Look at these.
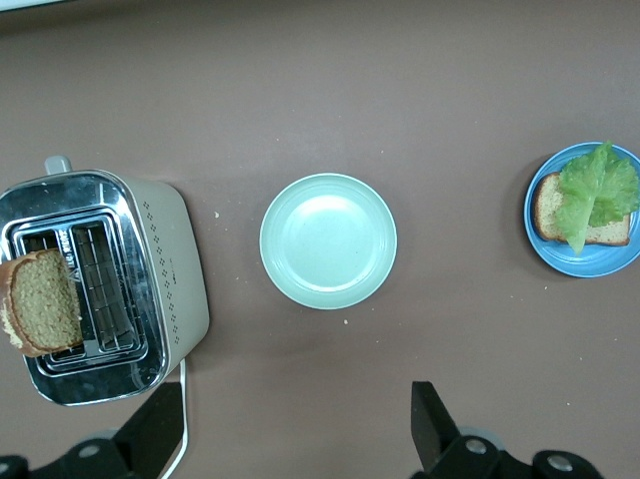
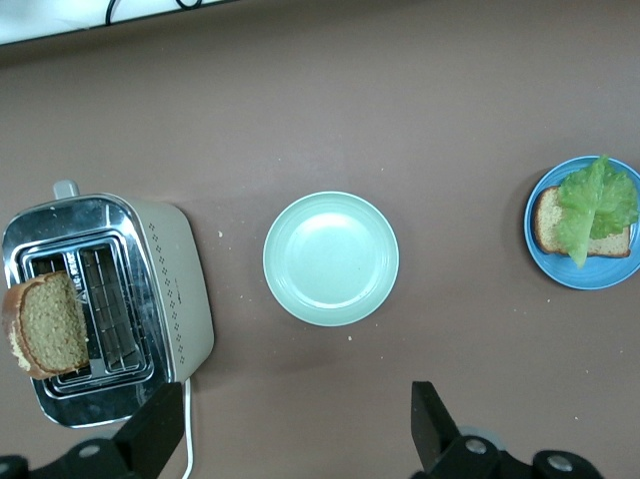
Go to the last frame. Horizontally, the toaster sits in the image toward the left.
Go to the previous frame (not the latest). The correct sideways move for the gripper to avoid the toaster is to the right.
